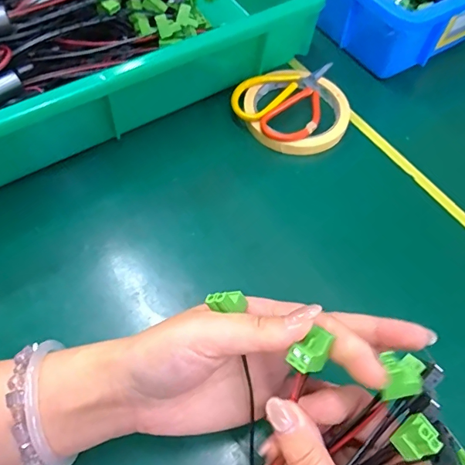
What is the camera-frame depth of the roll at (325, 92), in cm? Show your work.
Edges: (243, 108), (350, 108)
Physical size across the line of sight ≈ 9.7 cm
Size in the image = 350 - 243 = 107 px
Focal length ≈ 450 px
Depth = focal length × physical size / size in the image = 450 × 9.7 / 107 = 40.8 cm
